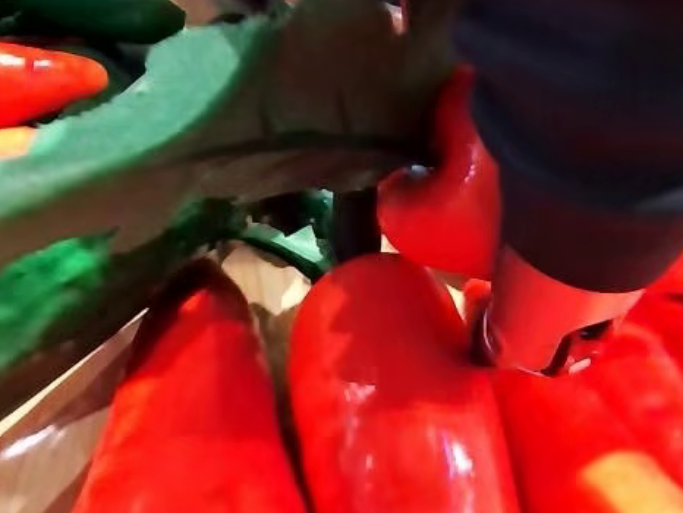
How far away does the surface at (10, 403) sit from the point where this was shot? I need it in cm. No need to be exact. Maybe 8 cm.
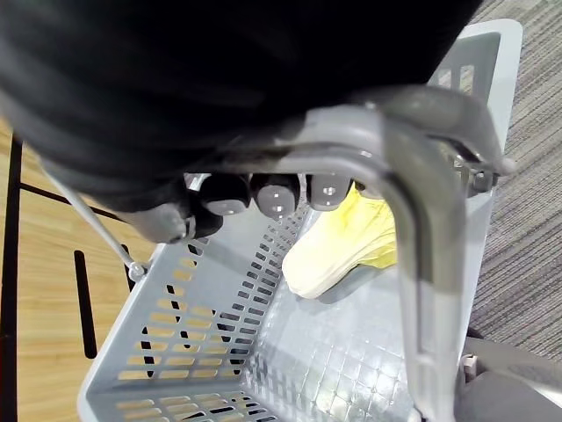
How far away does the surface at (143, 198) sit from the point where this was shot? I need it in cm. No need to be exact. Maybe 7 cm.
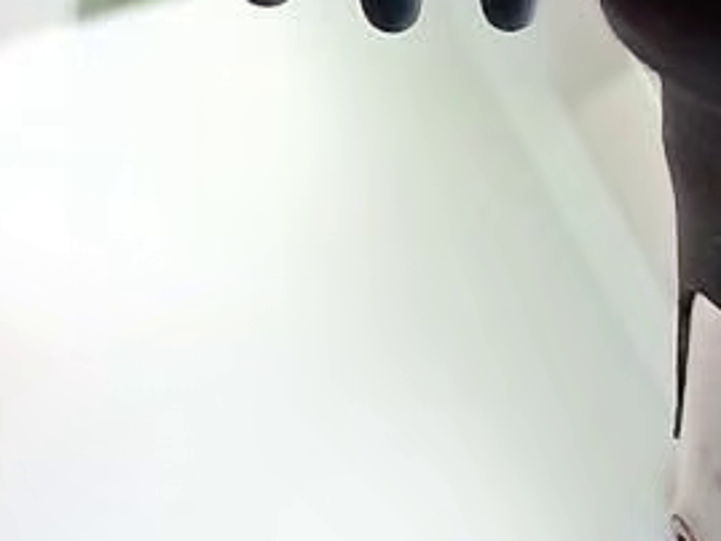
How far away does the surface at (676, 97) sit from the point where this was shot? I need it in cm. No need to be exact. Maybe 7 cm.
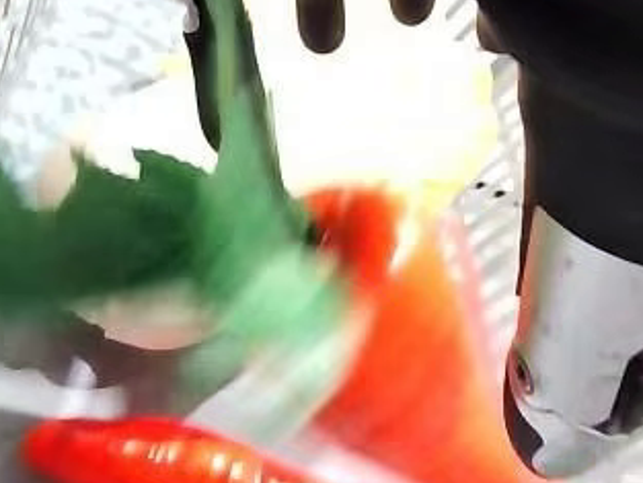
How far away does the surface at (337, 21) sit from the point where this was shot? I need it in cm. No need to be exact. Maybe 18 cm.
